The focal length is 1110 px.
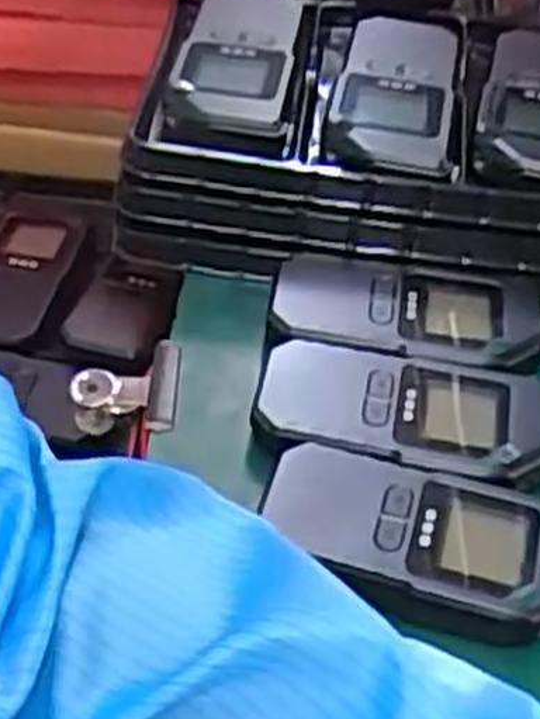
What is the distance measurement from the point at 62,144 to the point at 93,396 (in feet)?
0.834

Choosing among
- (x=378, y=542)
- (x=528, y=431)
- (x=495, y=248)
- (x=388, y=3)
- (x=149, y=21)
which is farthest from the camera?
(x=149, y=21)

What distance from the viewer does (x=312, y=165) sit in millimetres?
491

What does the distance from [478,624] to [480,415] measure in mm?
90

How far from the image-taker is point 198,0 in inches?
23.51

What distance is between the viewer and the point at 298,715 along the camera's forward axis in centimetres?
29.1

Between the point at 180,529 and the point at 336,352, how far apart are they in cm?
13.6

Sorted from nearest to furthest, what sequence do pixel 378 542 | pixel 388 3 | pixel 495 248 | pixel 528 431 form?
1. pixel 378 542
2. pixel 528 431
3. pixel 495 248
4. pixel 388 3

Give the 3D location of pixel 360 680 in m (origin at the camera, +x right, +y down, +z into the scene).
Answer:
(0.024, 0.084, 0.288)

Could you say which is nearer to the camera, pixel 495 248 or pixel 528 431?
pixel 528 431

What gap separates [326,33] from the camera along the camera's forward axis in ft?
1.911

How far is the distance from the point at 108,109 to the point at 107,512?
41.6 cm

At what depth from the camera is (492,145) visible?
19.86 inches

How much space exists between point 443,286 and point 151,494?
0.201 metres

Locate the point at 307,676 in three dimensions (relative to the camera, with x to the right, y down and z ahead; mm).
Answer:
(10, 85, 293)

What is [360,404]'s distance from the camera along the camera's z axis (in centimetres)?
43.2

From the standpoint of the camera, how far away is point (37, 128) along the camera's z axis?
685 millimetres

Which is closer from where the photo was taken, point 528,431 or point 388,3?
point 528,431

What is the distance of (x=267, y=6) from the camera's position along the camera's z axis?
0.583 meters

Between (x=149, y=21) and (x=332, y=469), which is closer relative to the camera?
(x=332, y=469)

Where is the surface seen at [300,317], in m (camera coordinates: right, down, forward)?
(0.013, -0.017, 0.472)

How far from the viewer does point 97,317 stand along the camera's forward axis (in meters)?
0.579

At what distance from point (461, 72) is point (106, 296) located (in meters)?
0.212
